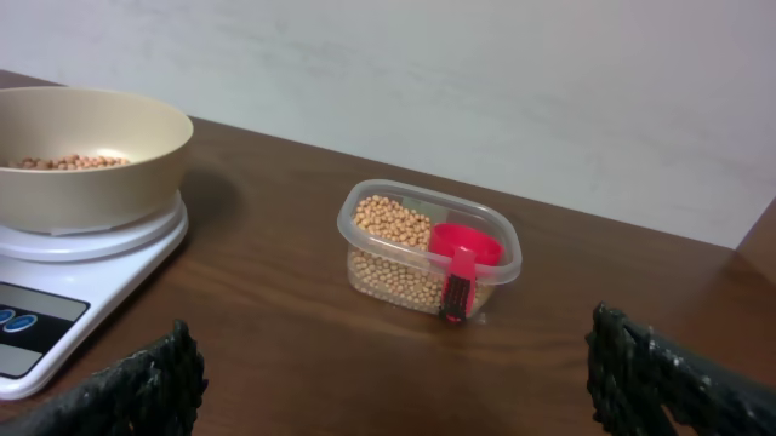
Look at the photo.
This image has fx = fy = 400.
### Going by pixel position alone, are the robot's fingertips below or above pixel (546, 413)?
In the photo, the robot's fingertips are above pixel (546, 413).

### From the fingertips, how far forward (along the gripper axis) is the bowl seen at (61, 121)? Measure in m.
Around 0.28 m forward.

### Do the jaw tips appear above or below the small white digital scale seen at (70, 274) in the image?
The jaw tips appear below the small white digital scale seen at (70, 274) in the image.

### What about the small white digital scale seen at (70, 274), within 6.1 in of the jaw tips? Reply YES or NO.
NO.

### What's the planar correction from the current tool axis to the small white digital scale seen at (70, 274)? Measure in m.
Move 0.22 m left and 0.08 m down.

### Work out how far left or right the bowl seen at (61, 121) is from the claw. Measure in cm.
Close to 29 cm left.

